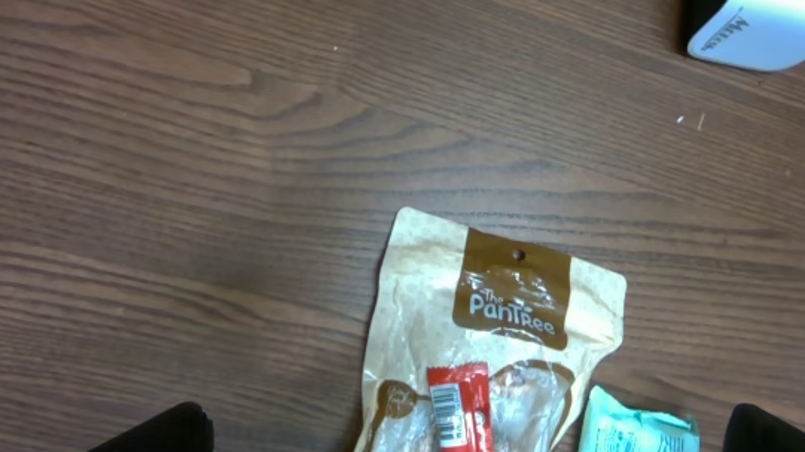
### Compared with the brown snack pouch located at (496, 348), is the red bar located at (466, 446) down or up in the picture? Format: JSON
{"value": "down"}

### Would a leftward move of the gripper carry it toward the white scanner located at (771, 21)? Format: JSON
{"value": false}

### Quick one: in the image, is the white scanner located at (771, 21) right of the red bar located at (466, 446) or left of it? Format: JSON
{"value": "right"}

